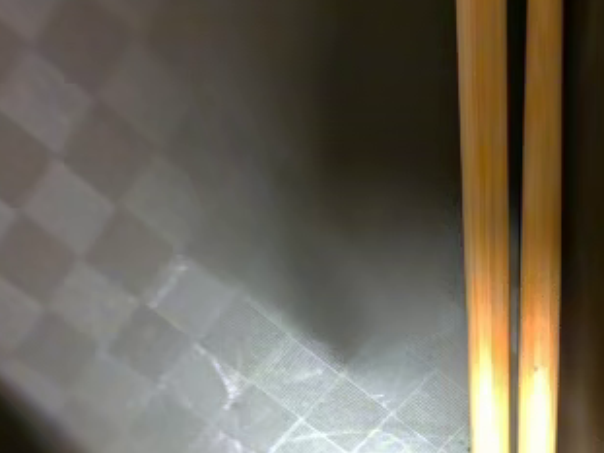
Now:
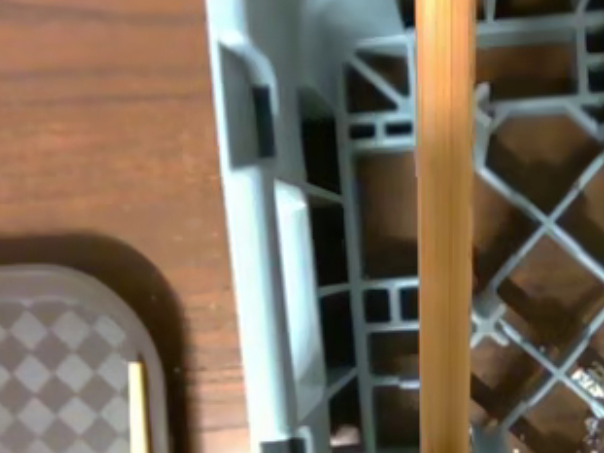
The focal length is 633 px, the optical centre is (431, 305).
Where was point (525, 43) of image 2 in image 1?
out of view
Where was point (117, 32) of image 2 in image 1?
out of view
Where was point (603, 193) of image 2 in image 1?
out of view
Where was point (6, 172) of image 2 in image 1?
out of view
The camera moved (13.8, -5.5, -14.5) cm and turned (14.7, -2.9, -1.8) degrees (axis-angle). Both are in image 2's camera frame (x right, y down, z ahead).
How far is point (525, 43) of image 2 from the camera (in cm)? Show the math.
Match in image 1: out of view, so can't triangulate
Estimated depth ≈ 23.2 cm
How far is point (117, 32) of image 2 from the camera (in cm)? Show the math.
Match in image 1: out of view, so can't triangulate
Estimated depth ≈ 24.6 cm
